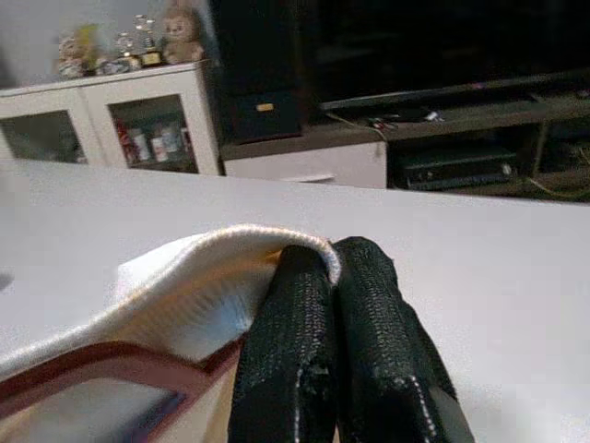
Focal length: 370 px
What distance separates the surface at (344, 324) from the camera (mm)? Approximately 68mm
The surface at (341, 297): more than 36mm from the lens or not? Yes
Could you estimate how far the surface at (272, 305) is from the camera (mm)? Approximately 67mm
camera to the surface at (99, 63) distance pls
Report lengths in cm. Approximately 125.8cm
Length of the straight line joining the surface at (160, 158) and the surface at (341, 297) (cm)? Approximately 130.9cm
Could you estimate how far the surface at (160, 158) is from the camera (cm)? Approximately 127.4cm
